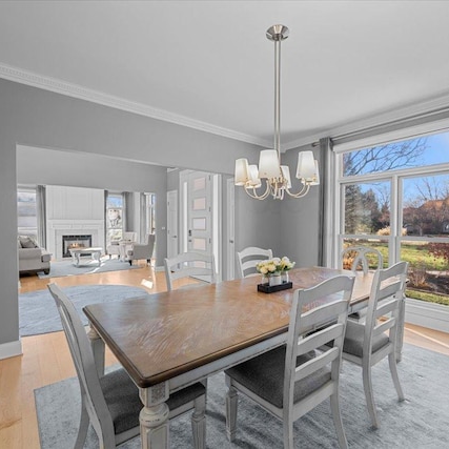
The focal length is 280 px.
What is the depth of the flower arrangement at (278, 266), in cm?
208.6
